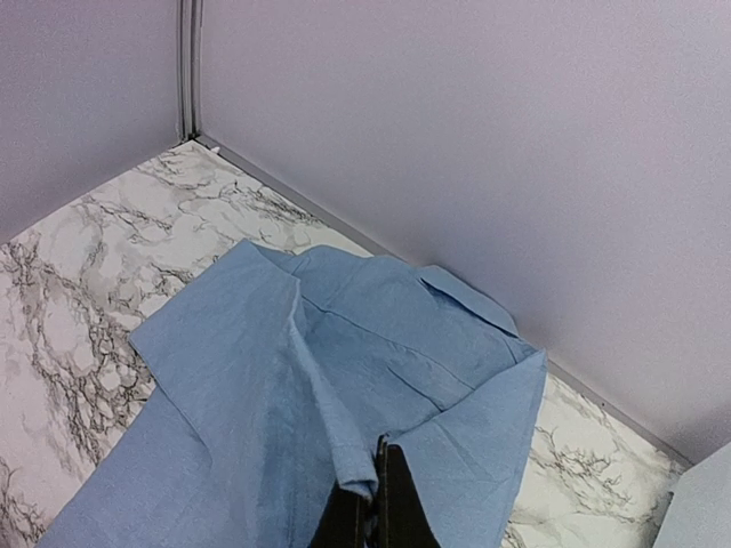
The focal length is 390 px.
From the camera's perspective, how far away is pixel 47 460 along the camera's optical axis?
0.256 meters

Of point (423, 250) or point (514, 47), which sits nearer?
point (514, 47)

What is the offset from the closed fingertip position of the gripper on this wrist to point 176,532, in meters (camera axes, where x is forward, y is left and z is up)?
(0.157, 0.149, -0.163)

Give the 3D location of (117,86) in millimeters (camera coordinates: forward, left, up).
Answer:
(485, 370, 287)

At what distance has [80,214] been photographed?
0.458 metres

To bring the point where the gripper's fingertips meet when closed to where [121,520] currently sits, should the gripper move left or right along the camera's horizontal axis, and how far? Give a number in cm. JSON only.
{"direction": "left", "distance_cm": 19.9}

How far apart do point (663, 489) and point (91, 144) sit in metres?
0.959

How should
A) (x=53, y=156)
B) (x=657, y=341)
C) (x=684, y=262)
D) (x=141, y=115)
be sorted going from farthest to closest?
(x=141, y=115) > (x=53, y=156) > (x=657, y=341) > (x=684, y=262)

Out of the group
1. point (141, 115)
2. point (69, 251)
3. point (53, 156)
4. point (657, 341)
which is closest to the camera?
point (657, 341)

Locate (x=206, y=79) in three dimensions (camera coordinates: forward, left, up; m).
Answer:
(0.577, 0.253, 0.324)

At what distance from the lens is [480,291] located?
1.582ft

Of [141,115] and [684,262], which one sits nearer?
[684,262]

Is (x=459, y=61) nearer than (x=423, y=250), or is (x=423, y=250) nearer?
(x=459, y=61)

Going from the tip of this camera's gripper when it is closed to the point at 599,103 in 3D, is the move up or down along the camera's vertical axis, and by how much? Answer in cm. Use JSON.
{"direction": "up", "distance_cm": 20.2}

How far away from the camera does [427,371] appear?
38.6 cm

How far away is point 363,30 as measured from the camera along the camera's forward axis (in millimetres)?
381

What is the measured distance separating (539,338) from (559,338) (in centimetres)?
2.7

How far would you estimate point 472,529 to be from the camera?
0.948 feet

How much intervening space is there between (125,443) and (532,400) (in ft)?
1.303

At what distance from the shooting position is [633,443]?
0.386 meters

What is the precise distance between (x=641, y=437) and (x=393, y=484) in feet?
1.702

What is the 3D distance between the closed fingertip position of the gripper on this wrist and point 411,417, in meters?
0.286

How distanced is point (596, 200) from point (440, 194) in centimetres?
17.9

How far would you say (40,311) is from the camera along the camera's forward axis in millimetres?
351

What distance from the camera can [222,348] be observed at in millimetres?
337

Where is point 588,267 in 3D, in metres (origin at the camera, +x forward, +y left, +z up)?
(0.373, -0.250, 0.004)

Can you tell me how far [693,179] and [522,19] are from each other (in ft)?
0.701
